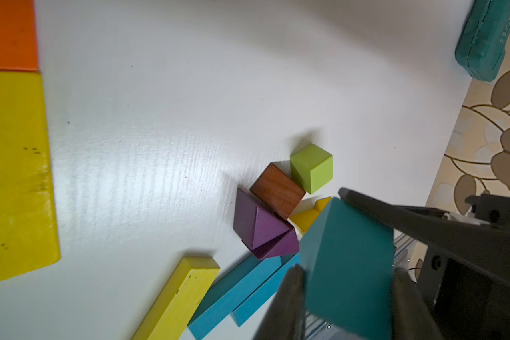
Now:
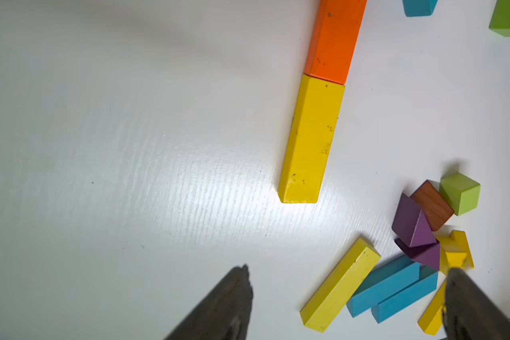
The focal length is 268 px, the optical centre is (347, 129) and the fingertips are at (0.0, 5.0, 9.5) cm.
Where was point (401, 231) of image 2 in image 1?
[243, 231]
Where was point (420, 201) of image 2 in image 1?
[263, 190]
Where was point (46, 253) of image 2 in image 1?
out of view
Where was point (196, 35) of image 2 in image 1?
out of view
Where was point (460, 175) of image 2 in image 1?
[312, 147]
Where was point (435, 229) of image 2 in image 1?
[286, 215]
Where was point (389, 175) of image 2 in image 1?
[210, 173]
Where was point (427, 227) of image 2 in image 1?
[273, 219]
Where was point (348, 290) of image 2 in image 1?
[179, 322]
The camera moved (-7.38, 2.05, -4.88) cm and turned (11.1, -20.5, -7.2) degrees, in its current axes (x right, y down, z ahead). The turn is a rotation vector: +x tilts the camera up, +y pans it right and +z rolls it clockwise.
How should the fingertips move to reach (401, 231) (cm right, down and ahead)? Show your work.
Same point in image 1: (243, 231)
Lens distortion: small
Corrected for the turn = (243, 231) rotated by (-11.1, 20.5, 7.2) degrees = (324, 276)
Disparity in x = 324 - 401 = -77 px
Pixels from centre = 324 - 347 = -23 px
Depth = (focal length * move right - pixels from centre * move ahead) / disparity = (268 * (-7.38) - (-23) * (-4.88)) / (-77) = (-1977.84 - 112.24) / (-77) = -2090.08 / (-77) = 27.1 cm
Right of the camera ≈ 5.4 cm
Down from the camera ≈ 9.6 cm
Offset = (right, down, depth) - fingertips = (5.4, 9.6, 27.1) - (0.0, 5.0, 9.5) = (5.4, 4.6, 17.6) cm
Would closing now pinch that exact spot? no
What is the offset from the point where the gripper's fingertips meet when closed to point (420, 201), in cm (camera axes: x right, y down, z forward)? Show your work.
Same point in image 1: (263, 190)
Lens distortion: small
Corrected for the turn = (263, 190) rotated by (-11.1, 20.5, 7.2) degrees = (349, 238)
Disparity in x = 349 - 420 = -71 px
Pixels from centre = 349 - 347 = 2 px
Depth = (focal length * move right - pixels from centre * move ahead) / disparity = (268 * (-7.38) - 2 * (-4.88)) / (-71) = (-1977.84 - (-9.76)) / (-71) = -1968.08 / (-71) = 27.7 cm
Right of the camera ≈ 7.5 cm
Down from the camera ≈ 6.9 cm
Offset = (right, down, depth) - fingertips = (7.5, 6.9, 27.7) - (0.0, 5.0, 9.5) = (7.5, 1.9, 18.2) cm
Would closing now pinch that exact spot? no
